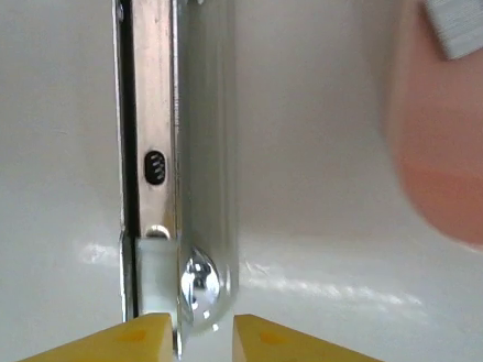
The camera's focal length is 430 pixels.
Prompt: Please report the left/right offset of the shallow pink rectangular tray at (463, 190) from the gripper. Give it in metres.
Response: That's 0.072 metres to the right.

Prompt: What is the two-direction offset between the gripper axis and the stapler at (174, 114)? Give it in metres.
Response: It's 0.007 metres to the left and 0.038 metres up in the gripper's frame.

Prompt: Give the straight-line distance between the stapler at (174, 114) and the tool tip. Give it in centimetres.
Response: Looks like 5.3 centimetres.

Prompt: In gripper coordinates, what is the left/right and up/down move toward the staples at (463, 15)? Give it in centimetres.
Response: In the gripper frame, pointing the fingers straight at the staples at (463, 15) calls for a shift of 6.5 centimetres to the right and 6.1 centimetres up.

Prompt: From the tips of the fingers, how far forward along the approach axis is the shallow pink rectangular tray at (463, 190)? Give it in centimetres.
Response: Around 3.7 centimetres to go.

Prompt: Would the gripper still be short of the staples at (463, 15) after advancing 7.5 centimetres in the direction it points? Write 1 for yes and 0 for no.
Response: 0

